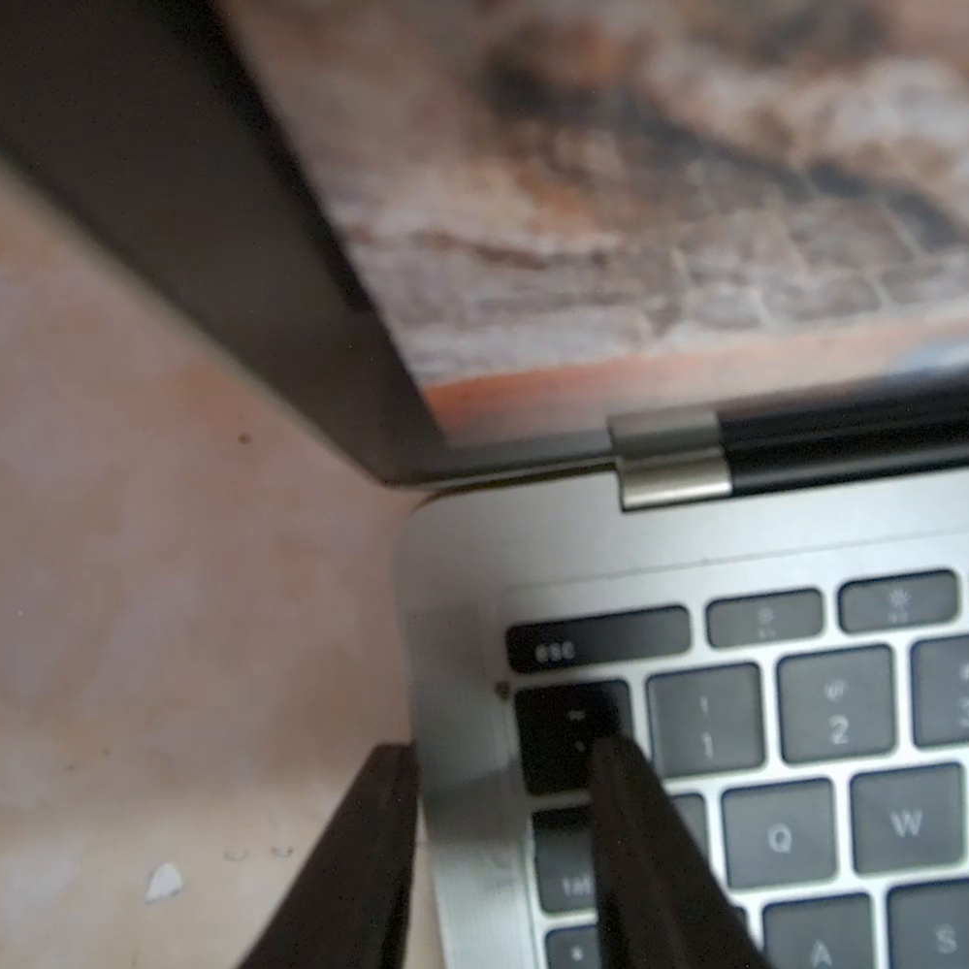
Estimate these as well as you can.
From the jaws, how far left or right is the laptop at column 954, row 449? 0.059 m right
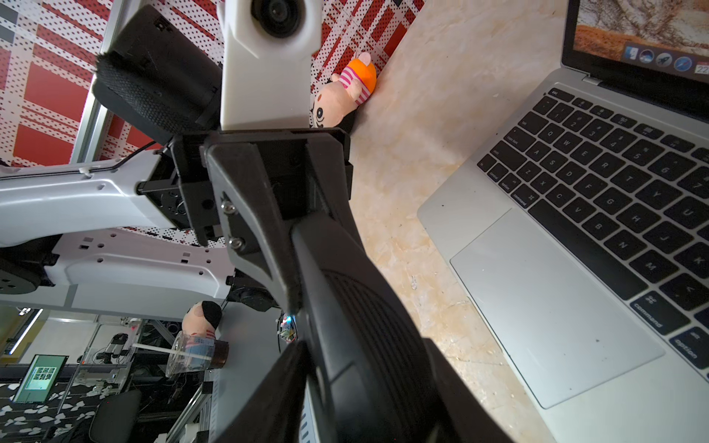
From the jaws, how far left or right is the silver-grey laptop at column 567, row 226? 0.177 m right
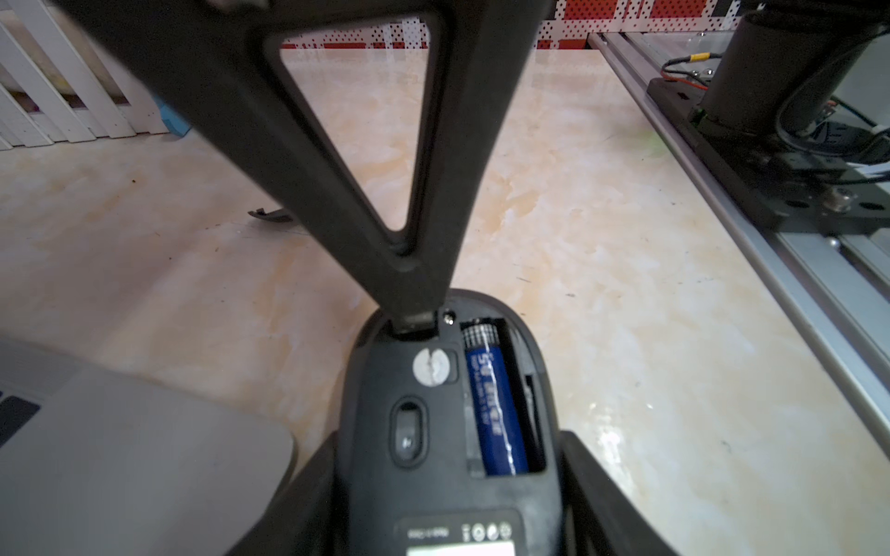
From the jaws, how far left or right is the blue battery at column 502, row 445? 0.013 m right
